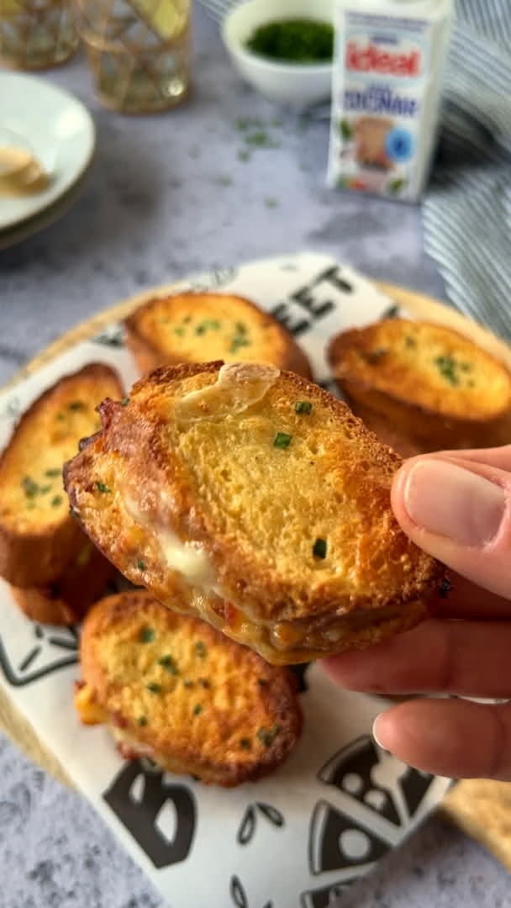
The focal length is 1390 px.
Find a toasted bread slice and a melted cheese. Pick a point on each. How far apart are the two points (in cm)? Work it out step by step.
Toasted bread slice: pixel (252, 509), depth ≈ 29.0 cm
Melted cheese: pixel (228, 393), depth ≈ 30.1 cm
Gap across the image ≈ 2.6 cm
Depth gap = 30.1 - 29.0 = 1.1 cm
Straight-line distance = √(gap across the image² + depth gap²) = √(2.6² + 1.1²) = 2.8 cm
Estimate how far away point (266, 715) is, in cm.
35.2
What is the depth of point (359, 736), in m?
0.36
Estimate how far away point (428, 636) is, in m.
0.35
